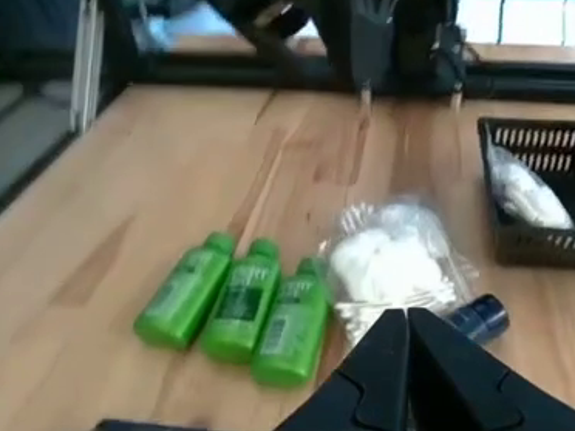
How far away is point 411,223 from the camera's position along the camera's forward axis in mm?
378

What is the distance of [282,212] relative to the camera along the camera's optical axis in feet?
1.489

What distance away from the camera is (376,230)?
365 mm

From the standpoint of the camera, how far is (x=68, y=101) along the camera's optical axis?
0.664 meters

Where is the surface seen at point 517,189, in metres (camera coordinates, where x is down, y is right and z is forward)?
(-0.020, 0.168, 0.348)

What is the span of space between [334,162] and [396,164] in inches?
2.44

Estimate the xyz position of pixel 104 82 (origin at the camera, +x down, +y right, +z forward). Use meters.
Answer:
(-0.162, -0.220, 0.663)

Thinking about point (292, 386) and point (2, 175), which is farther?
point (2, 175)

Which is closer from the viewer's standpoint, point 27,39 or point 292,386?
point 292,386

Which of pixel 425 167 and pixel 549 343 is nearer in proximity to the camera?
pixel 549 343

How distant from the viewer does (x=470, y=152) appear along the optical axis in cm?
49.7

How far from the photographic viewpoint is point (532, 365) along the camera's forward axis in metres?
0.304

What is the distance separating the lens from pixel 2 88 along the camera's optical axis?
0.715 m

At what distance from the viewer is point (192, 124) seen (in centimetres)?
59.2

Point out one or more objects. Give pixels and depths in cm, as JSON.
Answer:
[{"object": "packet", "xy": [385, 264], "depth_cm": 34.3}, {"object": "bottles", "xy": [237, 305], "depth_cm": 34.4}]

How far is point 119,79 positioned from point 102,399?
0.459 meters

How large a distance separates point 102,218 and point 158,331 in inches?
6.69

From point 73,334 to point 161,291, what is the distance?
0.070 m
